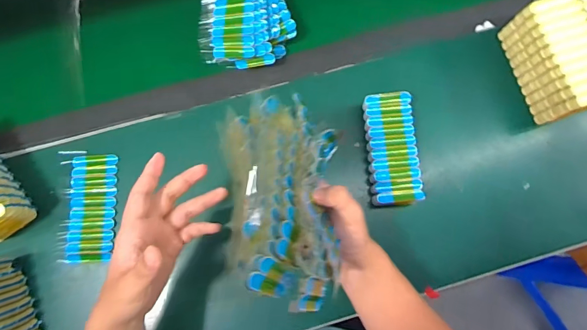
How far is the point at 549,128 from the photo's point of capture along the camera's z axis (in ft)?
1.91

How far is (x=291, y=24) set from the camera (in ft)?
1.82

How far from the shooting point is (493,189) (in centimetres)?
57.6

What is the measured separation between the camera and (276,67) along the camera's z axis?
59.0 cm

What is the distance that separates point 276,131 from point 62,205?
0.36m

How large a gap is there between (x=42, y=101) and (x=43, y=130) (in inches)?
3.61

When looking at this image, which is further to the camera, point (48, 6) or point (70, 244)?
point (48, 6)

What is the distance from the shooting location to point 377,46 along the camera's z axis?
0.62 meters

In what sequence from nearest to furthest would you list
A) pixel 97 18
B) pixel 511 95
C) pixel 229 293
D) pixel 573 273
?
pixel 229 293, pixel 511 95, pixel 97 18, pixel 573 273

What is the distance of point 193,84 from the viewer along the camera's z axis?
574 millimetres

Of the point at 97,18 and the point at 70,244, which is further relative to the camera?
the point at 97,18

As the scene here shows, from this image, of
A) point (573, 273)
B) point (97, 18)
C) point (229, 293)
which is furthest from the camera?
point (573, 273)

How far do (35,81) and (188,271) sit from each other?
0.41 m

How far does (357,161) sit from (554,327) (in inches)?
40.96

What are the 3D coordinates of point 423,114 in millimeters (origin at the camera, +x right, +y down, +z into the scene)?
(210, -82, 615)

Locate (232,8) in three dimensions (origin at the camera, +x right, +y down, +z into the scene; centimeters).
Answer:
(-8.7, -22.3, 54.3)

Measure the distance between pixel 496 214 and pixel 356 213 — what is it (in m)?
0.30

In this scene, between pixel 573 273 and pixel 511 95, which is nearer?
pixel 511 95

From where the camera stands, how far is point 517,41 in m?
0.56

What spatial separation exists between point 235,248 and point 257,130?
20.8 cm

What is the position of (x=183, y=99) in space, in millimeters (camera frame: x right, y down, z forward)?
(-166, -99, 573)

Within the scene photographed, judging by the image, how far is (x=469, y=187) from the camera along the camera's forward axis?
22.94 inches

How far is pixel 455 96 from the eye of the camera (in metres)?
0.61
